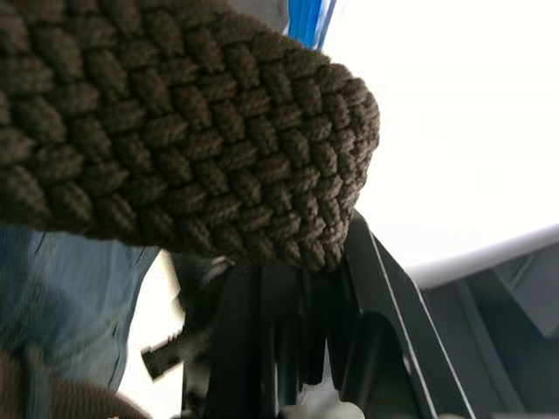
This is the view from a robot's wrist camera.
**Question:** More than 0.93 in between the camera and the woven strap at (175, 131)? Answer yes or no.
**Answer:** yes

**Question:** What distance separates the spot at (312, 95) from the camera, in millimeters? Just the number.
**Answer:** 62

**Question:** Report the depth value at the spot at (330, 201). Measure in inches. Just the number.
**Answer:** 2.5

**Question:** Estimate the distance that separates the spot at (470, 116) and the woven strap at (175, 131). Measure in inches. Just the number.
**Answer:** 35.5

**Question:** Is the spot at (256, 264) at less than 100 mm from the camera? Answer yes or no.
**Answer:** yes

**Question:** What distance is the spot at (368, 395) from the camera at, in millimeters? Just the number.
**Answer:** 65

